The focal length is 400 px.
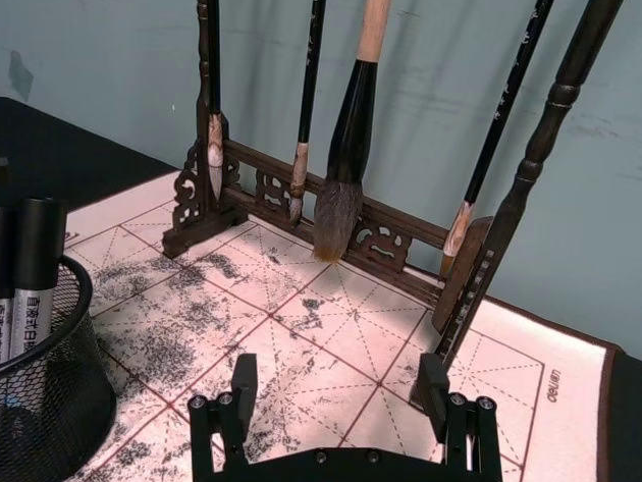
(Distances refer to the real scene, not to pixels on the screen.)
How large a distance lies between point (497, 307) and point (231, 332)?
0.763ft

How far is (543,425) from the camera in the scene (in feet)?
0.873

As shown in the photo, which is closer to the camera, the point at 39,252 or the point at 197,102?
the point at 39,252

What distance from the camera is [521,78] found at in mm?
189

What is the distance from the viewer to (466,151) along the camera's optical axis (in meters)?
0.335

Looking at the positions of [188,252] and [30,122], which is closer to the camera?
[188,252]

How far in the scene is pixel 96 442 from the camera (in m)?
0.220

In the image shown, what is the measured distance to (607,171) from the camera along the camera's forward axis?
0.294 meters

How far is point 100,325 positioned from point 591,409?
356 millimetres

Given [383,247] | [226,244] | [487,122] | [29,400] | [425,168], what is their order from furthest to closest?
[226,244] → [425,168] → [487,122] → [383,247] → [29,400]

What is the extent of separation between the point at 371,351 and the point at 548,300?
0.173 metres

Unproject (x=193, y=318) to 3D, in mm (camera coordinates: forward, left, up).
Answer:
(306, 98, -59)

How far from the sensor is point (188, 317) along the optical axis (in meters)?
0.307

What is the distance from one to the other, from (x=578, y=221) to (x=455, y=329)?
0.501ft

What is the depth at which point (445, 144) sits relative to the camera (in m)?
0.340

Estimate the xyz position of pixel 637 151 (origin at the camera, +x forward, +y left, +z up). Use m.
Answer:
(0.281, -0.224, 0.063)

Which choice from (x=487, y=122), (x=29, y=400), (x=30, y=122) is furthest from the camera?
(x=30, y=122)

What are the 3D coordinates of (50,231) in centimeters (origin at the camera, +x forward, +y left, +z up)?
(19.2, 13.1, 0.4)

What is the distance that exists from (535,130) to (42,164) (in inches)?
20.60

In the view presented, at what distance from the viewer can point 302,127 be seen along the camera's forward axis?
0.870ft

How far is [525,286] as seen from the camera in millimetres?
358

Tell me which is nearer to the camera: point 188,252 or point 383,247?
point 383,247

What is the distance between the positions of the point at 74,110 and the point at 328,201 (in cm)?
51.1
